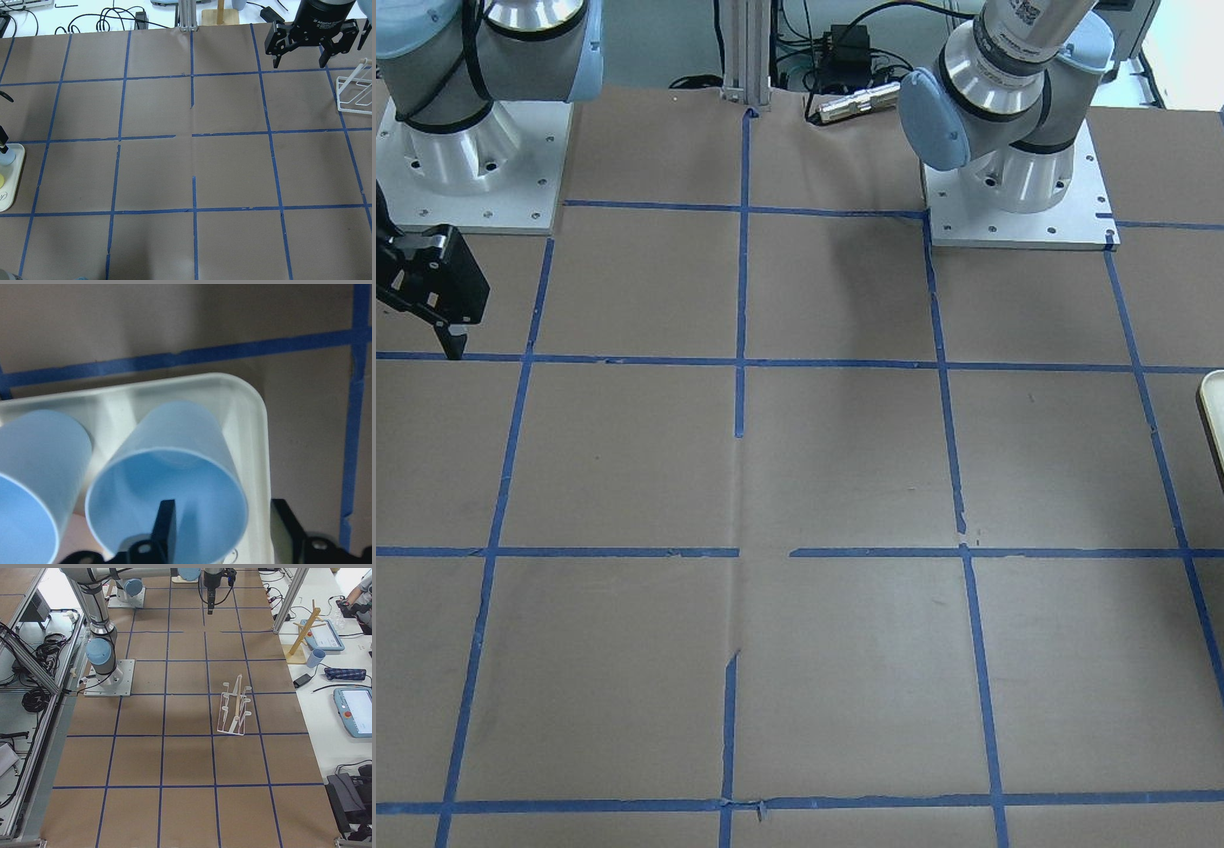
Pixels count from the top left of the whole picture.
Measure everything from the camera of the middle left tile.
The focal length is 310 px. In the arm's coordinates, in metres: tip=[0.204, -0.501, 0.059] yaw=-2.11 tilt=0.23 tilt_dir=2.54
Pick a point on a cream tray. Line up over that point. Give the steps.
Cream tray: pixel (253, 405)
Spot straight below the gripper: (222, 516)
Offset right in the image ≈ 0.025 m
Offset up in the image ≈ 0.038 m
Image right, in the arm's axes = (cos(yaw), sin(yaw)) = (cos(-2.11), sin(-2.11)) = (-0.513, -0.858)
Image up, in the arm's axes = (-sin(yaw), cos(yaw)) = (0.858, -0.513)
Move = offset right × image right + offset up × image up = 0.025 × (-0.513, -0.858) + 0.038 × (0.858, -0.513) = (0.020, -0.041) m
Target = tip + move = (0.204, -0.501) + (0.020, -0.041) = (0.224, -0.542) m
Length of the move = √(0.020² + (-0.041)²) = 0.046 m
Lined up to begin with (within 0.02 m)? 0.046 ≥ 0.02, so no
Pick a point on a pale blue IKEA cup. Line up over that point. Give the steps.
Pale blue IKEA cup: pixel (170, 465)
Spot straight below the gripper: (222, 516)
Offset right in the image ≈ -0.034 m
Offset up in the image ≈ -0.007 m, ignoring height (the point only appears above the landing spot because of the viewpoint)
Image right, in the arm's axes = (cos(yaw), sin(yaw)) = (cos(-2.11), sin(-2.11)) = (-0.513, -0.858)
Image up, in the arm's axes = (-sin(yaw), cos(yaw)) = (0.858, -0.513)
Move = offset right × image right + offset up × image up = -0.034 × (-0.513, -0.858) + (-0.007) × (0.858, -0.513) = (0.011, 0.033) m
Target = tip + move = (0.204, -0.501) + (0.011, 0.033) = (0.215, -0.468) m
Length of the move = √(0.011² + 0.033²) = 0.035 m
Lined up to begin with (within 0.02 m)? 0.035 ≥ 0.02, so no
